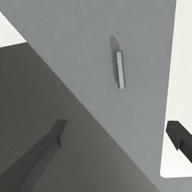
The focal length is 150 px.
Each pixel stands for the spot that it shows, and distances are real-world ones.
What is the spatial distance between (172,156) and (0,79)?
385mm

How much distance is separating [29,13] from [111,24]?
0.085 m

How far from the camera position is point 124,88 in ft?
0.613

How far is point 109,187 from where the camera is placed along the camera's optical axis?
1.544 ft

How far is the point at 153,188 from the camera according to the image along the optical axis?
802mm

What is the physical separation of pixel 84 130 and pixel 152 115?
371mm

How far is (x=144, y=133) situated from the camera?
21.5 cm

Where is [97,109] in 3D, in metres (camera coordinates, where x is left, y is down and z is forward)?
(-0.003, 0.018, 0.202)

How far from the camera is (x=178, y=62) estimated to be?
16.9 cm

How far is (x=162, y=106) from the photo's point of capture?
194 millimetres

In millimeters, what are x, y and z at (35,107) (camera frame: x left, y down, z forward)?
(156, 30, 398)

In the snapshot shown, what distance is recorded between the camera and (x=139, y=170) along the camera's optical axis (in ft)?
2.577

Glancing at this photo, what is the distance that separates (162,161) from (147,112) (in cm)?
9.9

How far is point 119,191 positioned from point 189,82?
1.567 ft

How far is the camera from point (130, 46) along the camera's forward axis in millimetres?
165

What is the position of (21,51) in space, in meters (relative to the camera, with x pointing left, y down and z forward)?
(0.236, -0.142, 0.487)

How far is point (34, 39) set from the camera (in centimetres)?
16.9
